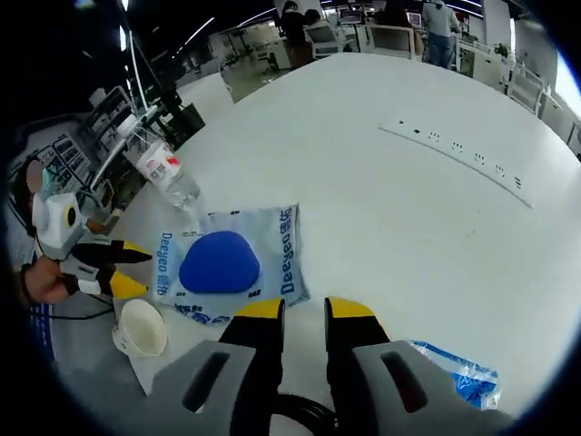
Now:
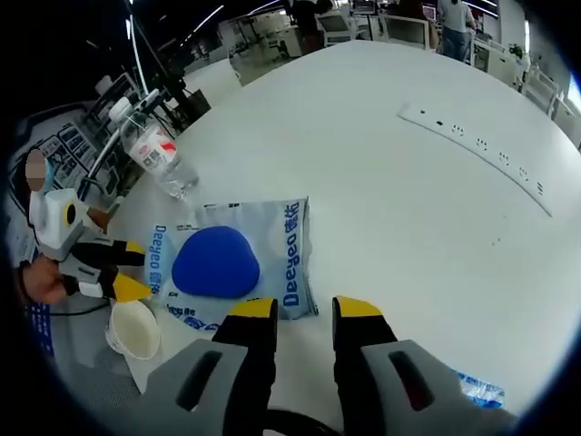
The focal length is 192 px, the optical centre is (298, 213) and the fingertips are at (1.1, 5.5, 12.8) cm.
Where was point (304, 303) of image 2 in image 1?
[299, 289]
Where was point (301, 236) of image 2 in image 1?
[294, 235]
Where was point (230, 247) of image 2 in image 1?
[232, 249]
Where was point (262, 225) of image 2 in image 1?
[260, 229]
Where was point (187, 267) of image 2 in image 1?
[193, 269]
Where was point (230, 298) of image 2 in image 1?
[232, 293]
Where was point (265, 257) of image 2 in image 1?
[264, 255]
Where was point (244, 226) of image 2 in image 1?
[244, 230]
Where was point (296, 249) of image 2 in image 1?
[290, 246]
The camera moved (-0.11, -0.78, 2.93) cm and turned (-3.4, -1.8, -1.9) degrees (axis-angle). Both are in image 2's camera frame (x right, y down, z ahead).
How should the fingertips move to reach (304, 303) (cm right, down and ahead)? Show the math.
Same point in image 1: (299, 289)
Lens distortion: small
With the camera's turn undone = (299, 289) rotated by (3.4, 1.8, 1.9) degrees = (303, 276)
Parallax in y = 276 - 303 = -27 px
Pixels from centre = 276 - 213 = 63 px
Depth = (focal length * move down - pixels from centre * move ahead) / parallax = (192 * (-0.78) - 63 * 2.93) / (-27) = (-149.76 - 184.59) / (-27) = -334.35 / (-27) = 12.4 cm
Right of the camera ~ 0.5 cm
Down from the camera ~ 6.3 cm
Offset = (right, down, depth) - fingertips = (0.5, 6.3, 12.4) - (1.1, 5.5, 12.8) = (-0.6, 0.8, -0.4) cm
Would closing now pinch that exact spot? yes
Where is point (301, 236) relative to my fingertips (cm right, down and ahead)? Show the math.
Same point in image 1: (294, 235)
Lens distortion: small
With the camera's turn undone = (294, 235) rotated by (3.4, 1.8, 1.9) degrees = (300, 223)
Parallax in y = 223 - 236 = -13 px
Pixels from centre = 223 - 213 = 10 px
Depth = (focal length * move down - pixels from centre * move ahead) / parallax = (192 * (-0.78) - 10 * 2.93) / (-13) = (-149.76 - 29.3) / (-13) = -179.06 / (-13) = 13.8 cm
Right of the camera = (x - centre x) * depth / focal length = (301 - 298) * 13.8 / 192 = 0.2 cm
Down from the camera = (y - centre y) * depth / focal length = (236 - 213) * 13.8 / 192 = 1.7 cm
Offset = (right, down, depth) - fingertips = (0.2, 1.7, 13.8) - (1.1, 5.5, 12.8) = (-0.9, -3.8, 1.0) cm
Would closing now pinch that exact spot? no
